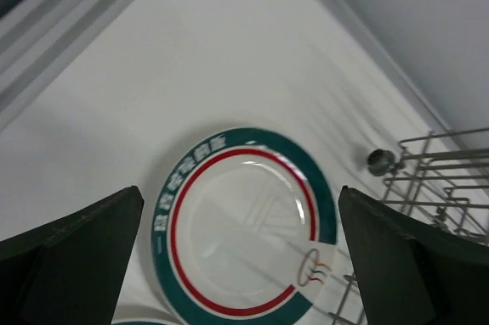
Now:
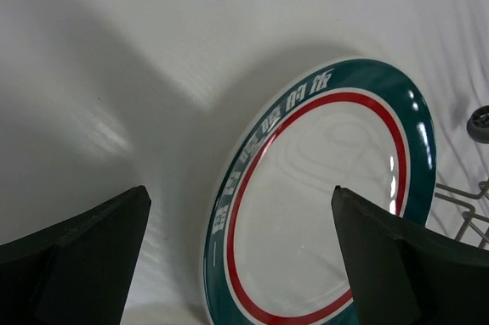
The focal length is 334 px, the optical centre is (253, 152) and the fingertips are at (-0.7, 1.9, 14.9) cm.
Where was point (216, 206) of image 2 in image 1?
[156, 213]
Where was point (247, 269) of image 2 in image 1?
[190, 265]
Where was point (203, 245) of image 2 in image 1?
[150, 238]
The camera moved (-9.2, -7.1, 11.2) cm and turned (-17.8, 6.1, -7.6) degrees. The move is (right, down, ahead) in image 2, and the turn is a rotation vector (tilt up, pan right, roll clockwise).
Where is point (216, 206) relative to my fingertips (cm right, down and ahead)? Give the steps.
Same point in image 1: (156, 213)
Lens distortion: small
With the camera's turn undone = (156, 213) rotated by (17.8, -6.1, 7.6) degrees = (116, 93)
Shift in y = 93 - 206 = -113 px
Pixels from centre = 93 - 152 = -59 px
Depth = (focal length · move down - pixels from centre · move ahead) / shift = (334 · (-7.1) - (-59) · 11.2) / (-113) = (-2371.4 - (-660.8)) / (-113) = -1710.6 / (-113) = 15.1 cm
Right of the camera = (x - centre x) · depth / focal length = (216 - 253) · 15.1 / 334 = -1.7 cm
Down from the camera = (y - centre y) · depth / focal length = (206 - 152) · 15.1 / 334 = 2.4 cm
Offset = (right, down, depth) - fingertips = (-1.7, 2.4, 15.1) - (-0.7, 1.9, 14.9) = (-1.0, 0.5, 0.2) cm
Is that point where the fingertips would close? yes
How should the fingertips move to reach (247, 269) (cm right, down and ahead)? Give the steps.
Same point in image 1: (190, 265)
Lens distortion: small
With the camera's turn undone = (190, 265) rotated by (17.8, -6.1, 7.6) degrees = (149, 148)
Shift in y = 148 - 269 = -121 px
Pixels from centre = 148 - 152 = -4 px
Depth = (focal length · move down - pixels from centre · move ahead) / shift = (334 · (-7.1) - (-4) · 11.2) / (-121) = (-2371.4 - (-44.8)) / (-121) = -2326.6 / (-121) = 19.2 cm
Right of the camera = (x - centre x) · depth / focal length = (247 - 253) · 19.2 / 334 = -0.3 cm
Down from the camera = (y - centre y) · depth / focal length = (269 - 152) · 19.2 / 334 = 6.7 cm
Offset = (right, down, depth) - fingertips = (-0.3, 6.7, 19.2) - (-0.7, 1.9, 14.9) = (0.4, 4.8, 4.3) cm
Is that point where the fingertips would close? no
